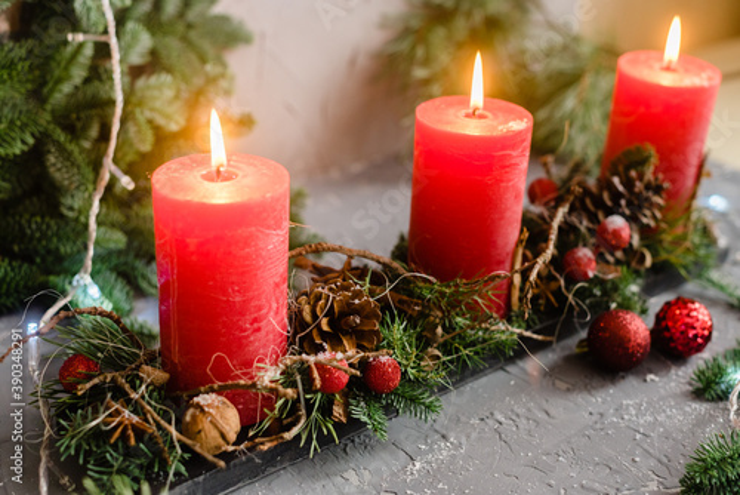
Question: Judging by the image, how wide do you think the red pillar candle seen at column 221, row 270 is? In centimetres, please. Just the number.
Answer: 6.0

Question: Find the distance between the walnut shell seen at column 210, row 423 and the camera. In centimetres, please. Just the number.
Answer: 52.8

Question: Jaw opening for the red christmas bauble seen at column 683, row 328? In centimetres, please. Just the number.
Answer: 3.4

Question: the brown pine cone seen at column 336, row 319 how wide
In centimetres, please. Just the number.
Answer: 4.3

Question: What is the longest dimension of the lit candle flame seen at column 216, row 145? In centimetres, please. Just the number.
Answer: 3.1

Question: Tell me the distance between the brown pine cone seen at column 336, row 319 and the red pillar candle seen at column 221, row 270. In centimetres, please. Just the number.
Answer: 8.3

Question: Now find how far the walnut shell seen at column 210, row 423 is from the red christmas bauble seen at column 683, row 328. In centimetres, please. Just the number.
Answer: 28.8

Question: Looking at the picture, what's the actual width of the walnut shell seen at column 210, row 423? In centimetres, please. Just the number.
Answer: 2.7

